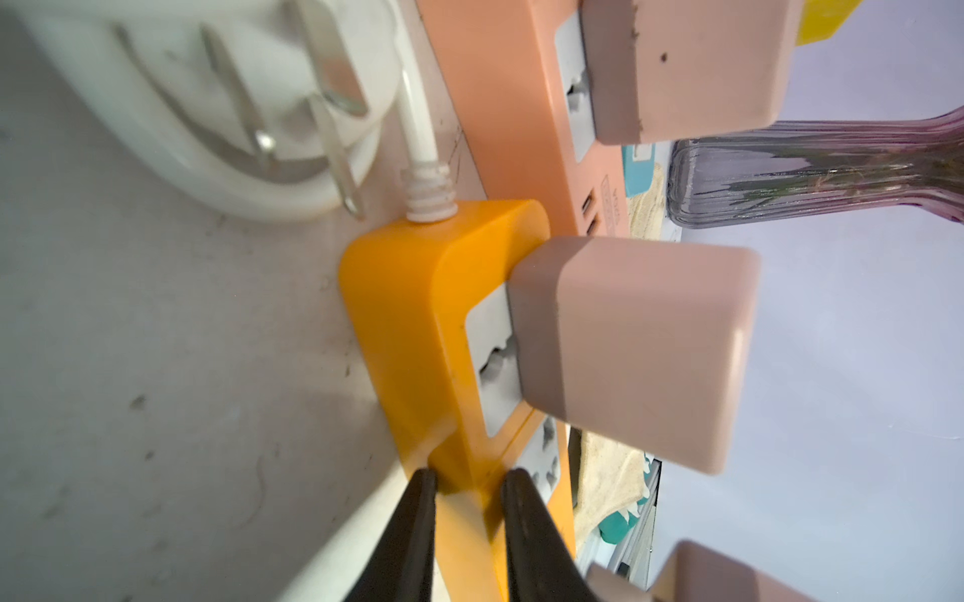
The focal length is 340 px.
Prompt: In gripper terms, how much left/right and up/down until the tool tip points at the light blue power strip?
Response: 7cm to the right, then 7cm up

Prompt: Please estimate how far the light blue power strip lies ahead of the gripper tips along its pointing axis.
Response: 10cm

